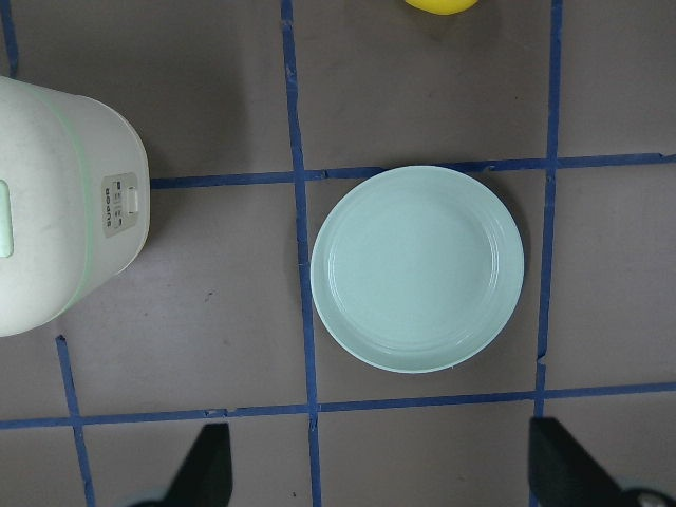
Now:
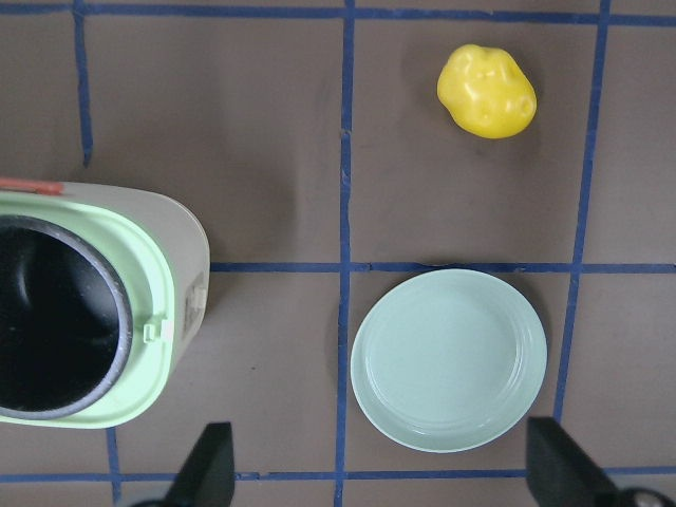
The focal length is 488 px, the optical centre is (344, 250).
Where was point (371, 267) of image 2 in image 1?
[327, 175]
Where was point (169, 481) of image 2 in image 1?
[132, 421]
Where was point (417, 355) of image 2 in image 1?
[384, 269]
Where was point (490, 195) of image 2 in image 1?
[451, 86]
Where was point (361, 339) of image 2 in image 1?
[321, 254]
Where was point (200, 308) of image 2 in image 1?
[134, 213]
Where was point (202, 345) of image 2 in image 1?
[153, 271]
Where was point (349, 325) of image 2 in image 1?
[308, 241]
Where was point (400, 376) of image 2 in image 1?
[368, 293]
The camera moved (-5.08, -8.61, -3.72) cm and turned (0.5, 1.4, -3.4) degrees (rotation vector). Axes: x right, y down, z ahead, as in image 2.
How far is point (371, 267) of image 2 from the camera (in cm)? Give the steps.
Match in image 1: (327, 175)
Lens distortion: small
Without the rotation = (327, 175) rotated by (-0.5, -1.4, 3.4) degrees = (319, 178)
Parallax in y = 178 - 267 = -89 px
Pixels from centre = 178 - 250 = -72 px
Depth = (focal length * move down - pixels from centre * move ahead) / parallax = (488 * (-8.61) - (-72) * (-3.72)) / (-89) = (-4201.68 - 267.84) / (-89) = -4469.52 / (-89) = 50.2 cm
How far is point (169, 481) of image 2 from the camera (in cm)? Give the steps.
Match in image 1: (132, 421)
Lens distortion: small
Without the rotation = (132, 421) rotated by (-0.5, -1.4, 3.4) degrees = (107, 414)
Parallax in y = 414 - 481 = -67 px
Pixels from centre = 414 - 250 = 164 px
Depth = (focal length * move down - pixels from centre * move ahead) / parallax = (488 * (-8.61) - 164 * (-3.72)) / (-67) = (-4201.68 - (-610.08)) / (-67) = -3591.6 / (-67) = 53.6 cm
